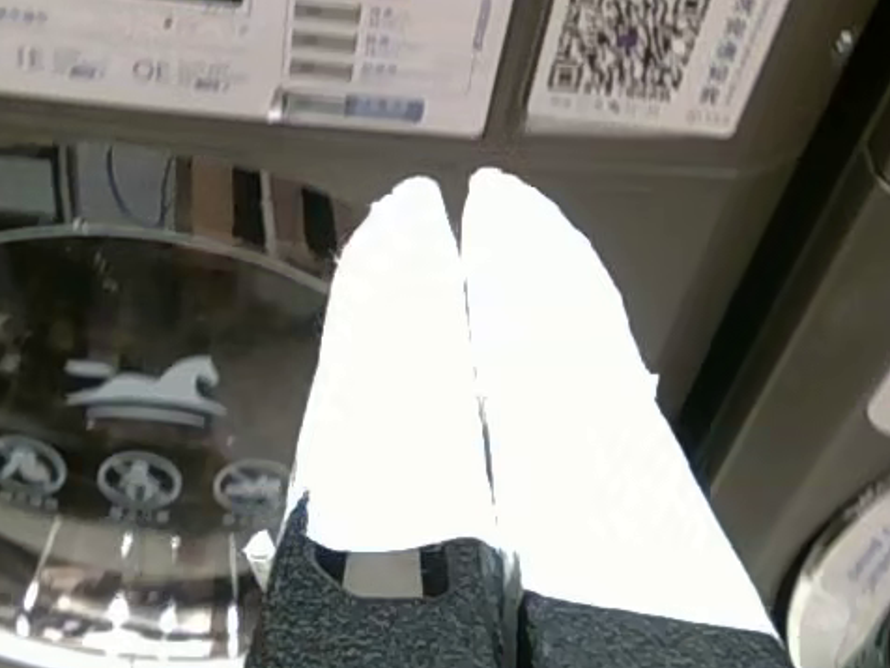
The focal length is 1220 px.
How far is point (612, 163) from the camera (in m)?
0.592
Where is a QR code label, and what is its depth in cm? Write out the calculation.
Location: (662, 34)
Opposite edges: (545, 42), (761, 64)
Size in pixels = sqrt((761 - 545)**2 + (64 - 42)**2) = 217 px
Actual size ~ 10.0 cm
Depth = focal length * actual size / size in pixels = 1220 * 10.0 / 217 = 56.2 cm
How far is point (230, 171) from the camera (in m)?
0.599
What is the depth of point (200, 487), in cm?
80.0
